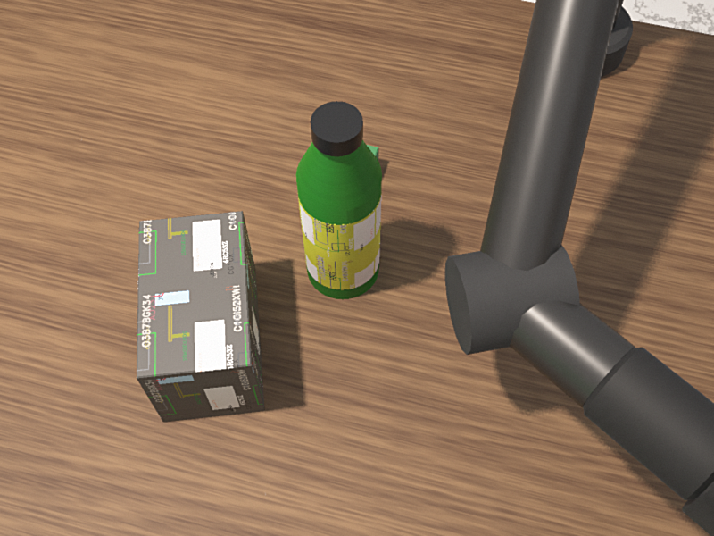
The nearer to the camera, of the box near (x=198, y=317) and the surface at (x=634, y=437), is the surface at (x=634, y=437).
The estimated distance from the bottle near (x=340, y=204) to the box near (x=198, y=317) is eleven centimetres.
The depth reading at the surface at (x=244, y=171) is sixty-seven centimetres.
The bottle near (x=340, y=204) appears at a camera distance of fifty-one centimetres.
